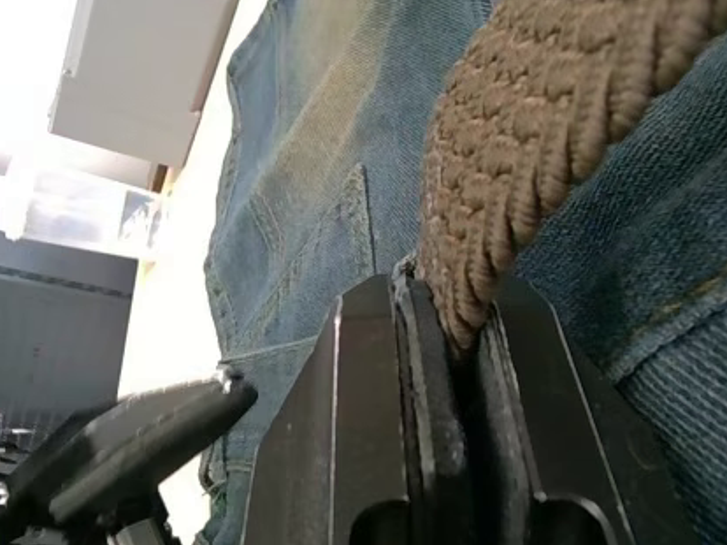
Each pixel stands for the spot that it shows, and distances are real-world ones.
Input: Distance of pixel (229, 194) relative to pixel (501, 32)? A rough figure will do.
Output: Close to 35 cm.
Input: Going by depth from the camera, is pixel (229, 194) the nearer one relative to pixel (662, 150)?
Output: No
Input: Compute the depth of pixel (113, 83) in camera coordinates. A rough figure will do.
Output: Somewhere near 61 cm.
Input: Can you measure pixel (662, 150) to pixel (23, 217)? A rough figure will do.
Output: They're about 65 cm apart.
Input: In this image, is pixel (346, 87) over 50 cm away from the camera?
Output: No
